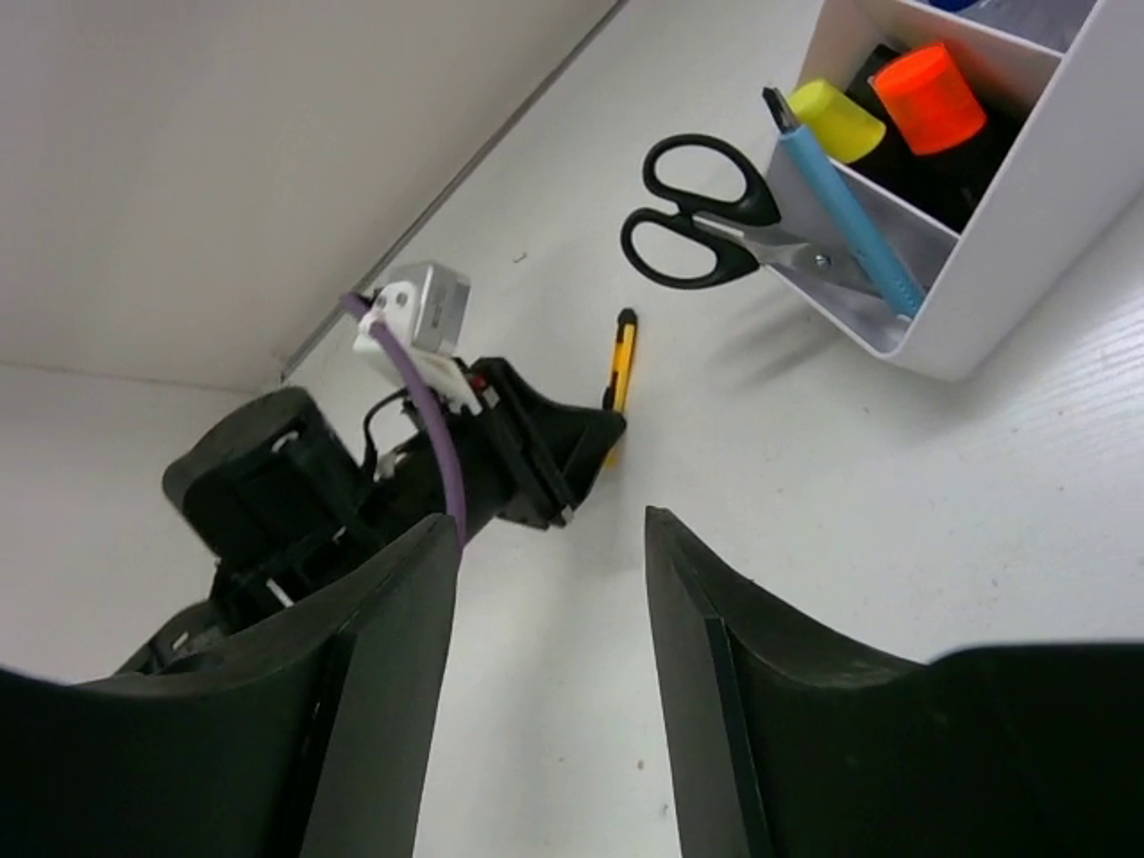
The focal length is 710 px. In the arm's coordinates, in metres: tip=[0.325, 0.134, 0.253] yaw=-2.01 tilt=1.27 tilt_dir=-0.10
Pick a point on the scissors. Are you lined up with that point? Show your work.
Scissors: at (740, 231)
Going straight down, the gripper lands at: (967, 563)
Offset right in the image ≈ -0.039 m
Offset up in the image ≈ 0.139 m
Image right, in the arm's axes = (cos(yaw), sin(yaw)) = (cos(-2.01), sin(-2.01)) = (-0.425, -0.905)
Image up, in the arm's axes = (-sin(yaw), cos(yaw)) = (0.905, -0.425)
Move = offset right × image right + offset up × image up = -0.039 × (-0.425, -0.905) + 0.139 × (0.905, -0.425) = (0.142, -0.024) m
New position = tip + move = (0.325, 0.134) + (0.142, -0.024) = (0.467, 0.110) m
Distance to move = √(0.142² + (-0.024)²) = 0.144 m
Lined up (within 0.02 m)? 0.144 ≥ 0.02, so no
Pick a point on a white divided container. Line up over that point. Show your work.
White divided container: at (1069, 174)
Going straight down, the gripper lands at: (967, 563)
Offset right in the image ≈ 0.074 m
Offset up in the image ≈ 0.120 m
Image right, in the arm's axes = (cos(yaw), sin(yaw)) = (cos(-2.01), sin(-2.01)) = (-0.425, -0.905)
Image up, in the arm's axes = (-sin(yaw), cos(yaw)) = (0.905, -0.425)
Move = offset right × image right + offset up × image up = 0.074 × (-0.425, -0.905) + 0.120 × (0.905, -0.425) = (0.077, -0.118) m
New position = tip + move = (0.325, 0.134) + (0.077, -0.118) = (0.402, 0.016) m
Distance to move = √(0.077² + (-0.118)²) = 0.141 m
Lined up already (within 0.02 m)? 0.141 ≥ 0.02, so no
